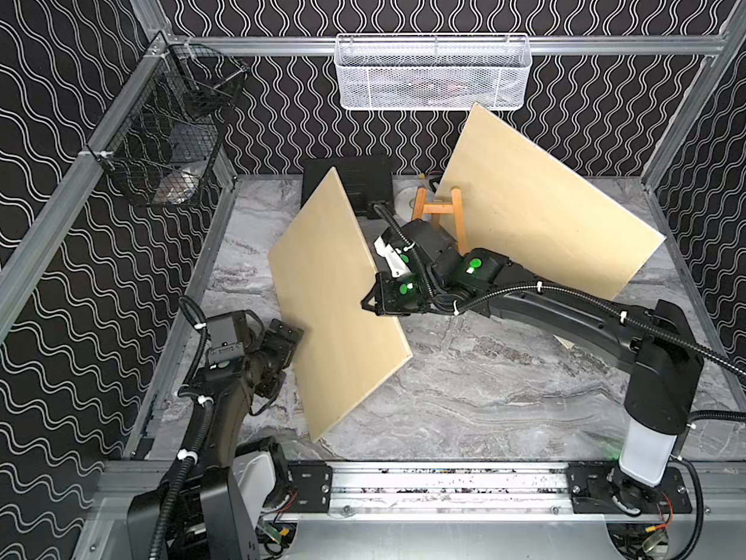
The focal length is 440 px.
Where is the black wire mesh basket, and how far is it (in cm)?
(169, 141), 92.8 cm
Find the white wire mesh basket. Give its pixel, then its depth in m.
(408, 70), 0.612 m
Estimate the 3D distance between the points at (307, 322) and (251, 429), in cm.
21.7
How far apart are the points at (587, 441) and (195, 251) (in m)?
0.98
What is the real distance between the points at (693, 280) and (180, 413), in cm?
117.5
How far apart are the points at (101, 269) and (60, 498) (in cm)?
35.4
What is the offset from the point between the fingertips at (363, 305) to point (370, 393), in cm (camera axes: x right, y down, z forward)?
1.7, 13.7, -4.6
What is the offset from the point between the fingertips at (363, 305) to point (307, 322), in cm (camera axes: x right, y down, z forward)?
-12.8, 5.6, 12.1
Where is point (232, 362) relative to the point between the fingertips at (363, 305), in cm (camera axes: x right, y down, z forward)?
-17.3, 5.8, -13.5
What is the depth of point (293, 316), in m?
0.95
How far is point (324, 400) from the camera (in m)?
0.82
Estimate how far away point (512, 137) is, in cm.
86.6
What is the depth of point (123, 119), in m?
0.77
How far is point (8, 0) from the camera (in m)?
0.59
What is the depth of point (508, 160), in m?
0.87
